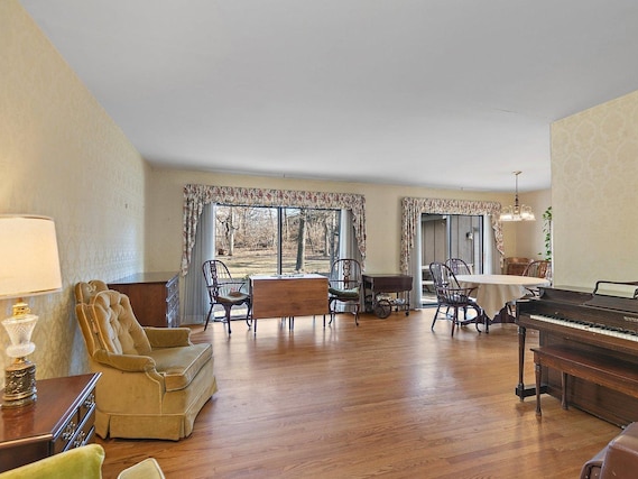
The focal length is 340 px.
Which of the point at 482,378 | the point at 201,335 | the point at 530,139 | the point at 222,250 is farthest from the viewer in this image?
the point at 222,250

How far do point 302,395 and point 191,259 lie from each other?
3185mm

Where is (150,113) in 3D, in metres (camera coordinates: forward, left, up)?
(2.98, 1.46, 1.09)

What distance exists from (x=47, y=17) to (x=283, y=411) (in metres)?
2.69

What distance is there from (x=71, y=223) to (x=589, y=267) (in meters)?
3.90

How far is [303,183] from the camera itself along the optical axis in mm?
5771

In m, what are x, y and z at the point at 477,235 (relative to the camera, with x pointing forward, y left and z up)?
(7.11, -3.29, 0.09)

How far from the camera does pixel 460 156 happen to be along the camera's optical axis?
171 inches

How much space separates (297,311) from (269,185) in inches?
83.2

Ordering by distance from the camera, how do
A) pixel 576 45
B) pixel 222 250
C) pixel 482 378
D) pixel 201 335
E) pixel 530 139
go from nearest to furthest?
pixel 576 45 → pixel 482 378 → pixel 530 139 → pixel 201 335 → pixel 222 250

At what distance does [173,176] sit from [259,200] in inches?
51.8

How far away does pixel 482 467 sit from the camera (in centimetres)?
184

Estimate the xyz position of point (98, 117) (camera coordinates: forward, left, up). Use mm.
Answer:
(2740, 1765, 977)

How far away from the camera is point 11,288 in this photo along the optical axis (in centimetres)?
113

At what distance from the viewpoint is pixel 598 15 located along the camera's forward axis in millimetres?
1686

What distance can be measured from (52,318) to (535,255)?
753 cm

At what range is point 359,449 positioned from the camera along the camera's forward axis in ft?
6.54

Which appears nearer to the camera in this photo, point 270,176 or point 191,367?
point 191,367

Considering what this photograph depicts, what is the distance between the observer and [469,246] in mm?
7091

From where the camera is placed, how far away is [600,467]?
1.27 meters

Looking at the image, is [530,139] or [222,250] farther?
[222,250]

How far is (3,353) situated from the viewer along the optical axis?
1.48 m

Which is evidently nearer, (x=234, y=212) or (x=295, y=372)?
(x=295, y=372)
